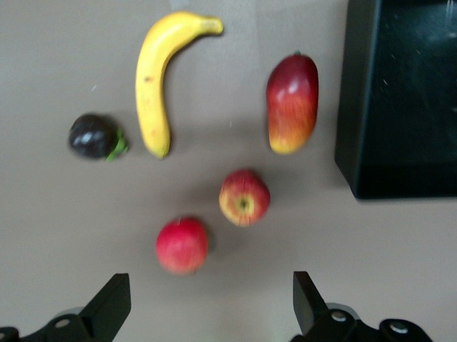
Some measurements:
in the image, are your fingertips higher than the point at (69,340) Yes
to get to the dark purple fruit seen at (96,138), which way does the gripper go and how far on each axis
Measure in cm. Left by 15.9 centimeters, up by 9.1 centimeters and forward by 18.9 centimeters
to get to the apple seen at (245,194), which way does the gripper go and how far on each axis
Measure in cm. Right by 2.9 centimeters, up by 1.9 centimeters and forward by 19.9 centimeters
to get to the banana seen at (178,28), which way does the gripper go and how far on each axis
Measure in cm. Left by 5.0 centimeters, up by 21.8 centimeters and forward by 17.5 centimeters
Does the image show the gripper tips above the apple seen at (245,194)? No
